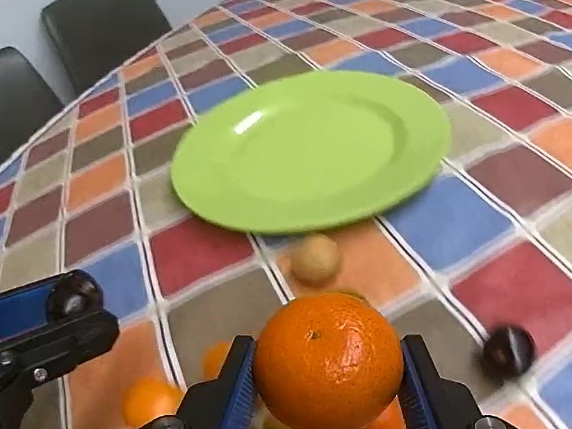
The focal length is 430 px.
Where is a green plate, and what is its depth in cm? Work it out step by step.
Location: (307, 151)
Opposite edges: (173, 182), (448, 121)
Size in pixels = √((448 - 173)² + (182 - 121)²) = 282 px
Actual size ≈ 21.4 cm
Depth = focal length · actual size / size in pixels = 430 · 21.4 / 282 = 32.6 cm
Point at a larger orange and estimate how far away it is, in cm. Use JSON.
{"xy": [327, 371], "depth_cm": 9.6}
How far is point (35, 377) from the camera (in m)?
0.104
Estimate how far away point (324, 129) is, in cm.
35.5
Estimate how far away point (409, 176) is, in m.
0.276
